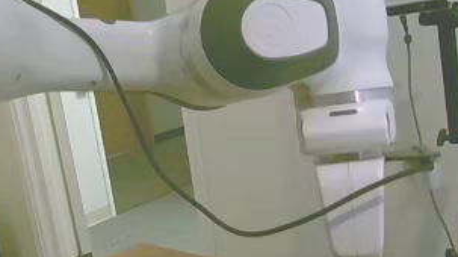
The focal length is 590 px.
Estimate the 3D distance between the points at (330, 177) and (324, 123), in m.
0.048
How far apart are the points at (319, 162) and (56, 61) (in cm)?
22.6
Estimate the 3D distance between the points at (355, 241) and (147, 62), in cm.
24.2
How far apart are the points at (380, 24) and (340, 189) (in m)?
0.146
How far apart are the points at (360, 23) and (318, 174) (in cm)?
12.8
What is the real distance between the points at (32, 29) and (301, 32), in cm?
20.0
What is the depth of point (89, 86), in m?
0.510
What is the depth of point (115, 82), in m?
0.518
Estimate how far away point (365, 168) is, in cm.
43.1
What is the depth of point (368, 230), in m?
0.427
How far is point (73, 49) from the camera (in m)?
0.492
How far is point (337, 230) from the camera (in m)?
0.432
